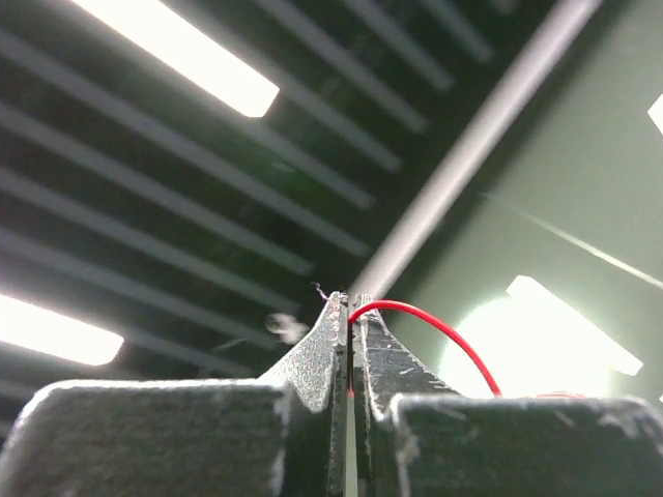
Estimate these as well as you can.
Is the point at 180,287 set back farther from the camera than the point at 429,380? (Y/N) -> Y
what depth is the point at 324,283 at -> It's 1.62 m away.
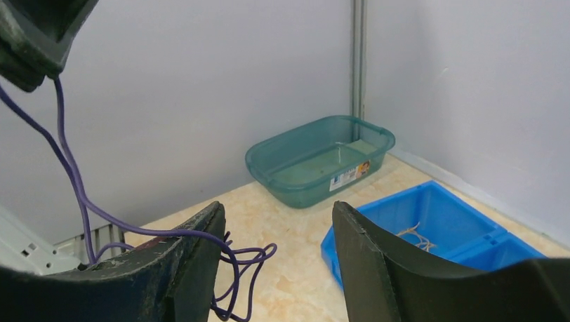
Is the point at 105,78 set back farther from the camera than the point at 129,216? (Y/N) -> N
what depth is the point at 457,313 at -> It's 0.05 m away.
